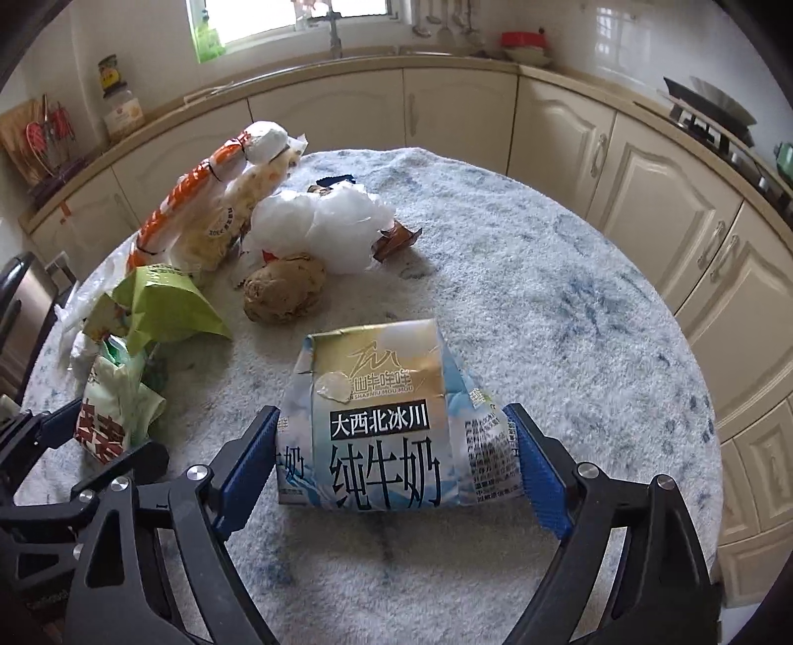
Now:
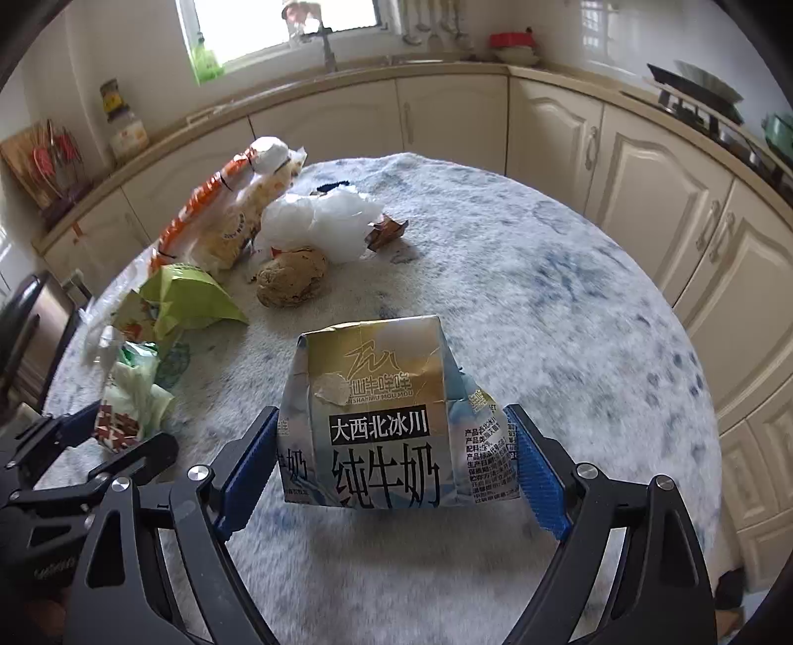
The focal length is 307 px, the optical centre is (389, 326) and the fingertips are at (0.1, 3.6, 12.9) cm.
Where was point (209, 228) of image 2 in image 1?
[193, 223]
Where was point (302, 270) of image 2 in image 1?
[296, 283]
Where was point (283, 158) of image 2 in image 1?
[281, 146]
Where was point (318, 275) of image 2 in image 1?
[316, 289]
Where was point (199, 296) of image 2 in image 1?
[176, 305]
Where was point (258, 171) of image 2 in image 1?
[252, 159]
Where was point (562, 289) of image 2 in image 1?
[587, 321]
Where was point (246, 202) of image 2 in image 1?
[236, 194]
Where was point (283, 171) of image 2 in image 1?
[280, 161]
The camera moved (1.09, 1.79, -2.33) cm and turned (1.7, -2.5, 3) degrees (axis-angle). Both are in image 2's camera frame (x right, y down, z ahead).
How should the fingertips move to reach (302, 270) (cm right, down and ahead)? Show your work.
Match in image 1: (296, 283)
Lens distortion: small
Corrected for the turn = (296, 283) rotated by (-1.7, 2.5, -3) degrees = (309, 297)
Parallax in y = 297 - 270 = 27 px
Pixels from centre = 297 - 326 = -29 px
Depth = (focal length × move down - pixels from centre × move ahead) / parallax = (307 × 1.79 - (-29) × (-2.33)) / 27 = (549.53 - 67.57) / 27 = 481.96 / 27 = 17.9 cm
Right of the camera ≈ -5.3 cm
Down from the camera ≈ -3.4 cm
From the fingertips = (right, down, depth) - fingertips = (-5.3, -3.4, 17.9) - (0.1, 3.6, 12.9) = (-5.4, -7.0, 5.0) cm
Between the fingers? no
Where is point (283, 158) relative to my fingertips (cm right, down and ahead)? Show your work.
Match in image 1: (281, 146)
Lens distortion: too large to triangulate
Estimated depth ≈ 20.9 cm
Right of the camera ≈ -8.5 cm
Down from the camera ≈ -13.4 cm
From the fingertips = (right, down, depth) - fingertips = (-8.5, -13.4, 20.9) - (0.1, 3.6, 12.9) = (-8.6, -17.0, 8.0) cm
Between the fingers? no
